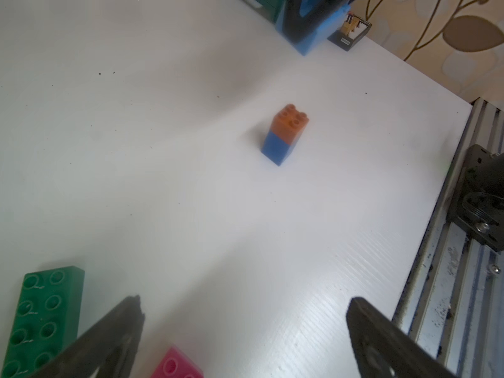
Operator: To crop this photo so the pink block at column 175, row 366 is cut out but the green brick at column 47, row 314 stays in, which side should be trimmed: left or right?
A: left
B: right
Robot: B
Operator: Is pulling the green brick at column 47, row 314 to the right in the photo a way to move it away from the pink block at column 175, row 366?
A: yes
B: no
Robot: B
